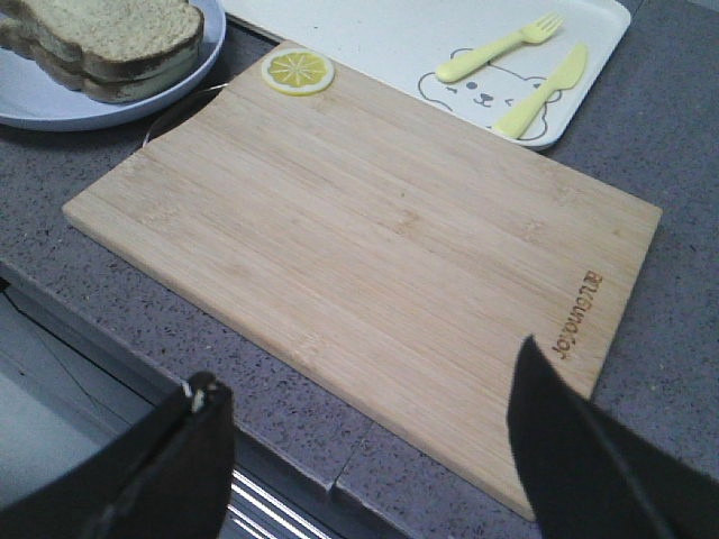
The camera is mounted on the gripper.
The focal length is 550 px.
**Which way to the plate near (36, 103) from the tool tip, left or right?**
Left

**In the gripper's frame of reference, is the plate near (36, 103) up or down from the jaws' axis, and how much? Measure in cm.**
Up: 3.0 centimeters

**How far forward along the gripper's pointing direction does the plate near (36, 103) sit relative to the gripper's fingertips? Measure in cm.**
34.4 centimeters

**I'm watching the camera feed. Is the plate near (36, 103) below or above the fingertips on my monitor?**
Above

